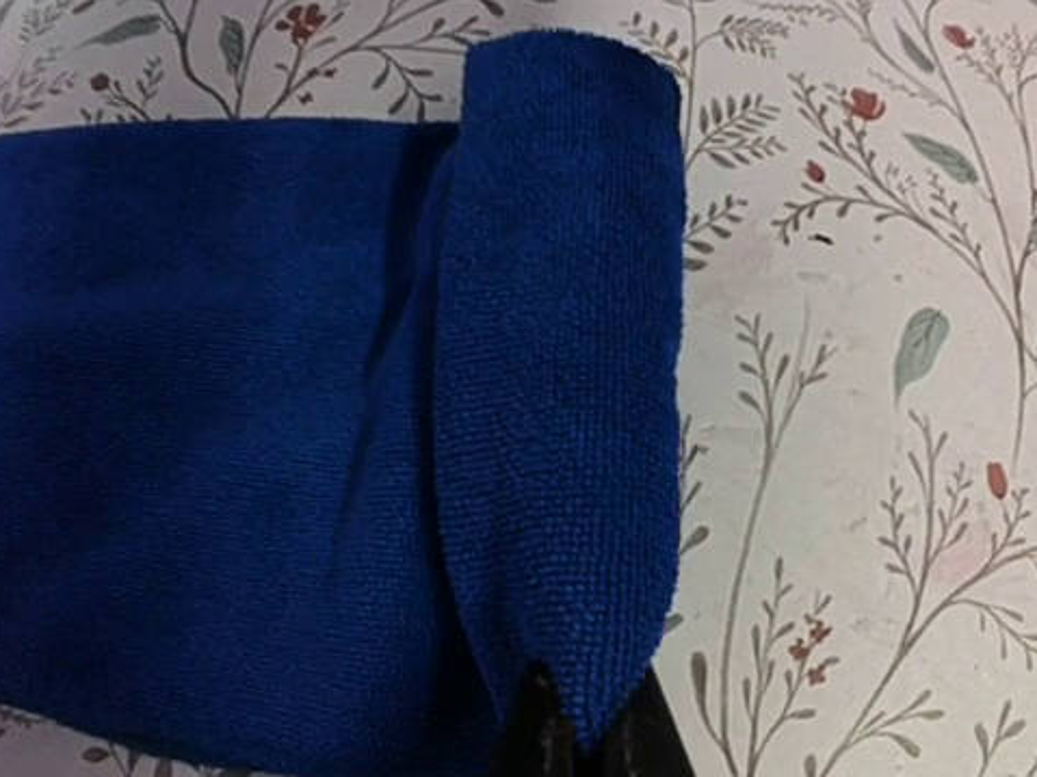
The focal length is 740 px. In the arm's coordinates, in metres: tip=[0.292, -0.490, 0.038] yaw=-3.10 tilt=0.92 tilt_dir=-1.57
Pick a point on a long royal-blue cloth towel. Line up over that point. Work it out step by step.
Long royal-blue cloth towel: at (293, 429)
Going straight down, the gripper lands at: (589, 689)
Gap right in the image ≈ -0.055 m
Gap up in the image ≈ 0.045 m
Image right, in the arm's axes = (cos(yaw), sin(yaw)) = (cos(-3.10), sin(-3.10)) = (-0.999, -0.042)
Image up, in the arm's axes = (-sin(yaw), cos(yaw)) = (0.042, -0.999)
Move = gap right * image right + gap up * image up = -0.055 * (-0.999, -0.042) + 0.045 * (0.042, -0.999) = (0.057, -0.043) m
New position = tip + move = (0.292, -0.490) + (0.057, -0.043) = (0.349, -0.533) m
Distance to move = sqrt(0.057^2 + (-0.043)^2) = 0.071 m
Lined up already (within 0.02 m)? 0.071 >= 0.02, so no
